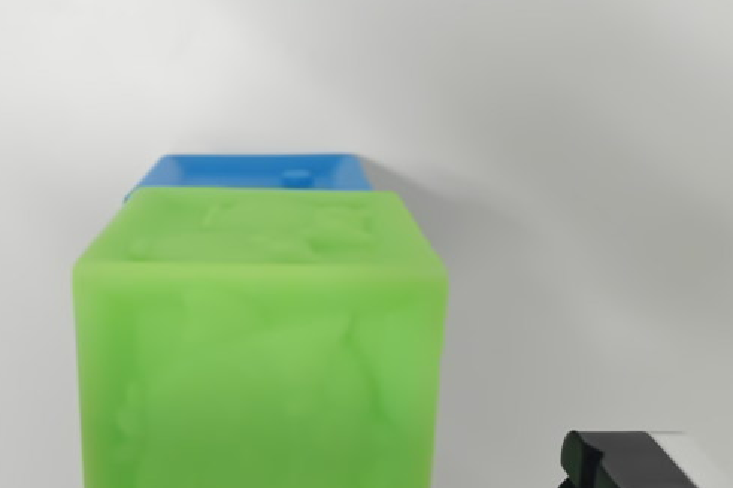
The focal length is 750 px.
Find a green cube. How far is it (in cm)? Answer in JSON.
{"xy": [259, 327], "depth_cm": 11.0}
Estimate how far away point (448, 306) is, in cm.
21.8
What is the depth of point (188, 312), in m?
0.109
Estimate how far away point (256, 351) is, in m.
0.111
